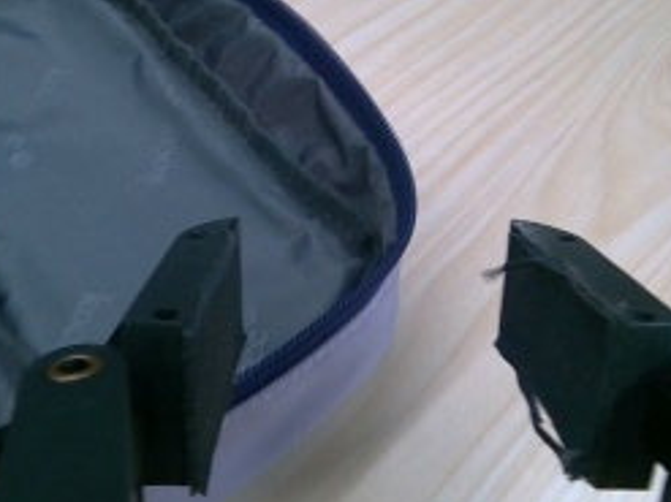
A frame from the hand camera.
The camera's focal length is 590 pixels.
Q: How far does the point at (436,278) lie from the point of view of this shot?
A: 184 mm, roughly.
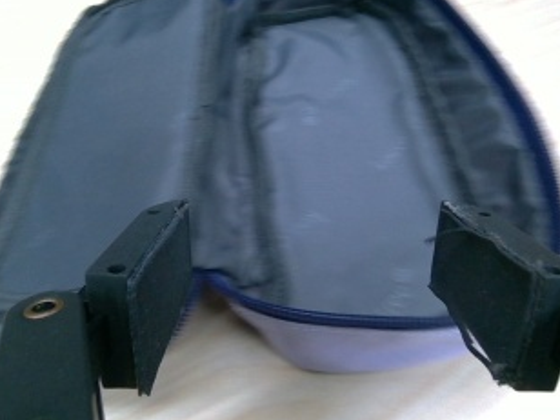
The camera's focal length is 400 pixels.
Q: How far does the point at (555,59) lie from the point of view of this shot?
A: 263 mm, roughly.
